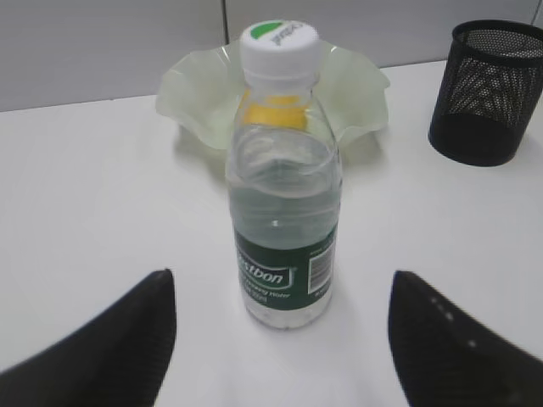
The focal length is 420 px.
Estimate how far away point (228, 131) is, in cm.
41.8
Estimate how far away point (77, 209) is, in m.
0.340
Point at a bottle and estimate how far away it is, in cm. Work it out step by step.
Position in the image: (283, 164)
Edges: (226, 177), (340, 171)
Span in pixels = sqrt((340 - 226)**2 + (177 - 171)**2) = 114 px
Real span ~ 5.4 cm
Depth = focal length * real span / span in pixels = 420 * 5.4 / 114 = 19.9 cm
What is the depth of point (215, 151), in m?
0.395
